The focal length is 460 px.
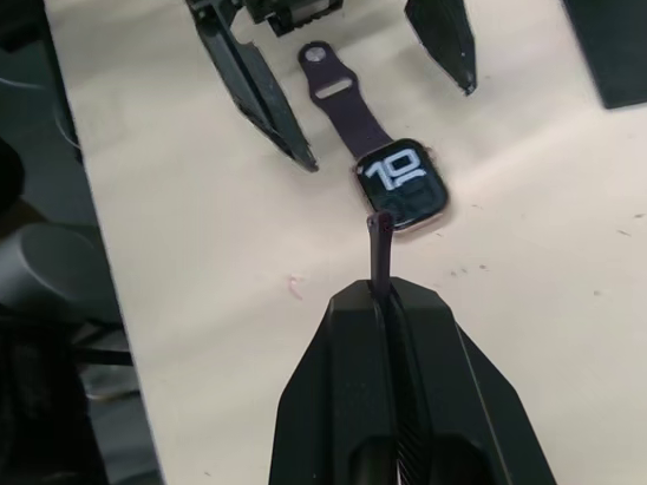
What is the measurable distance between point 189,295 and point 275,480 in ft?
0.502

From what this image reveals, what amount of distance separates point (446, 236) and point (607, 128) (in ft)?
0.286

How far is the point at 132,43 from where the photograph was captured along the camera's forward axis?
11.26 inches

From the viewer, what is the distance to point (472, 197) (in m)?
0.197

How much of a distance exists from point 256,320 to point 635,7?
23.4 cm

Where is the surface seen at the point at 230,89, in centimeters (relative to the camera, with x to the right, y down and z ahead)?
(-3.4, -5.7, 17.3)

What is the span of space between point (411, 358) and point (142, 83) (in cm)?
25.6

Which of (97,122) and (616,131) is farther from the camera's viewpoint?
(97,122)

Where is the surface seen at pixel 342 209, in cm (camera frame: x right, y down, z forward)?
(0.9, -1.5, 20.6)

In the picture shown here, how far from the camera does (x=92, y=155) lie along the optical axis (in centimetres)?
25.1

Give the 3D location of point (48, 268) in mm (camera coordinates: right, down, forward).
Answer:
(-187, 18, 318)

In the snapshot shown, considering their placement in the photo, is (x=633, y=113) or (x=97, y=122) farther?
(x=97, y=122)

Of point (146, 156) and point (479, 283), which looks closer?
point (479, 283)

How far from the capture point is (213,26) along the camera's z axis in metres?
0.178

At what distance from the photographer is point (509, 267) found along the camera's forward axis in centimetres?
18.0

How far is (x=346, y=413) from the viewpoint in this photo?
0.060m

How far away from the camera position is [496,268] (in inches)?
7.12

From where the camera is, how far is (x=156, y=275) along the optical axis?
0.688 ft

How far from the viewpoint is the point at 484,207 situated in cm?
19.4

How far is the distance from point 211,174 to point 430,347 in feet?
0.592

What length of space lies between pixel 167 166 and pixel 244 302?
89mm
